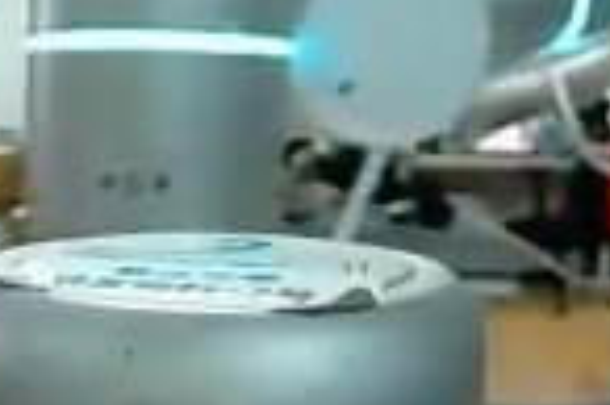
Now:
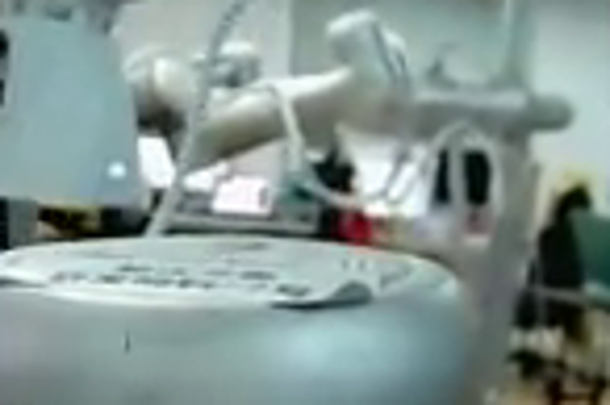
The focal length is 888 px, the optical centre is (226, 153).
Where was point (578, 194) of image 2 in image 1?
out of view
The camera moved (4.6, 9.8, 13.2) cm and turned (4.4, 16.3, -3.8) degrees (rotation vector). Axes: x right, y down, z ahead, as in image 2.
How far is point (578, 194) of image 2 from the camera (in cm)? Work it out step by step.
In image 1: out of view, so can't triangulate
Estimated depth ≈ 431.1 cm
